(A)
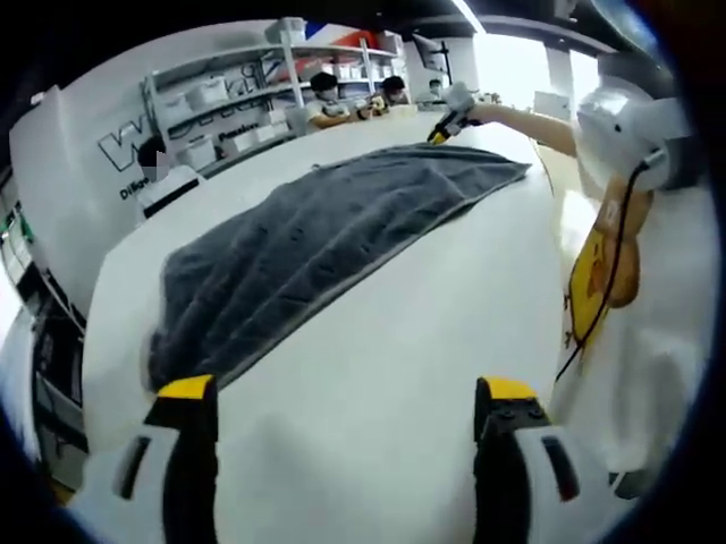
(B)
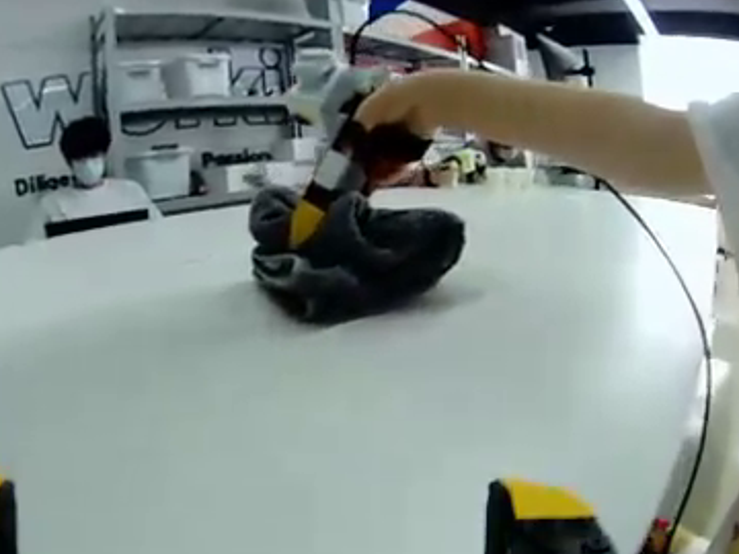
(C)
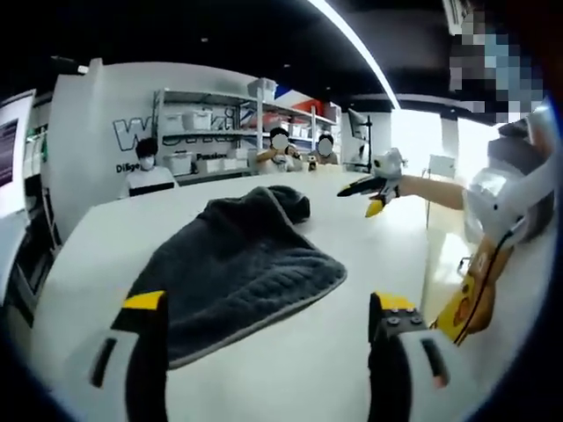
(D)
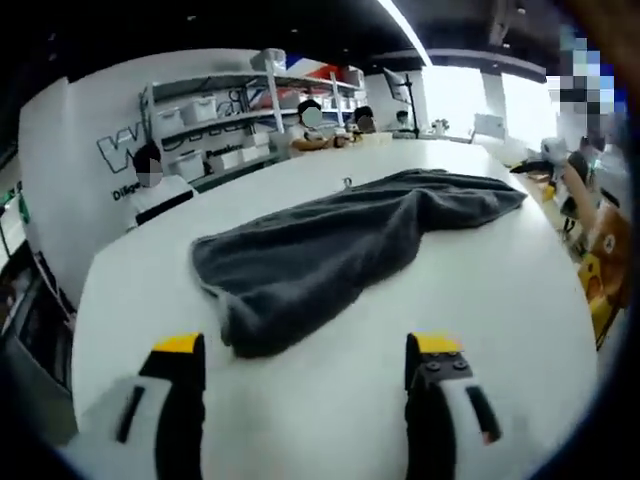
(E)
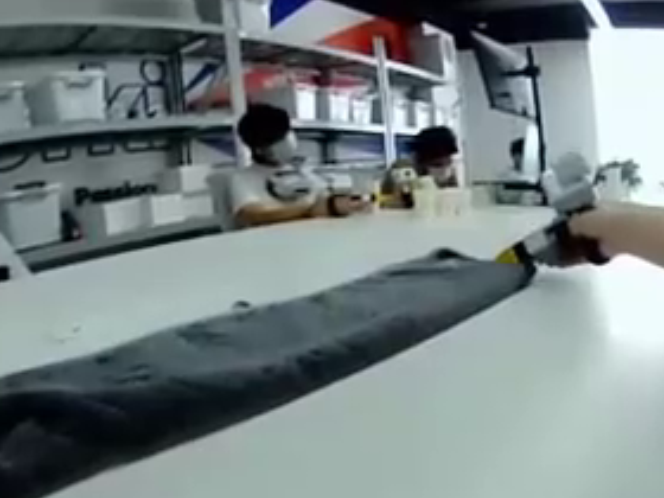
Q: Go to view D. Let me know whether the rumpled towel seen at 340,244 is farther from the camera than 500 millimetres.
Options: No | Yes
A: No
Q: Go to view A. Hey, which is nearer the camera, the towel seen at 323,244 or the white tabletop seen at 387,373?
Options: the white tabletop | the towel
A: the white tabletop
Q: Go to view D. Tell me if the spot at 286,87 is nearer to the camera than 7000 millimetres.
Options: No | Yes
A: Yes
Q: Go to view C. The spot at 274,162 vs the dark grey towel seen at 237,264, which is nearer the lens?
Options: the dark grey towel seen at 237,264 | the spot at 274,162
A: the dark grey towel seen at 237,264
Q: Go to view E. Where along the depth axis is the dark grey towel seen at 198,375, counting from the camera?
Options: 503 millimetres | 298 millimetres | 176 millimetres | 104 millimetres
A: 298 millimetres
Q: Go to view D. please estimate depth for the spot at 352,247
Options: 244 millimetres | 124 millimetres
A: 244 millimetres
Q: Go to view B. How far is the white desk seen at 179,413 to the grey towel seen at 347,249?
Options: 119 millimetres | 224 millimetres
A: 224 millimetres
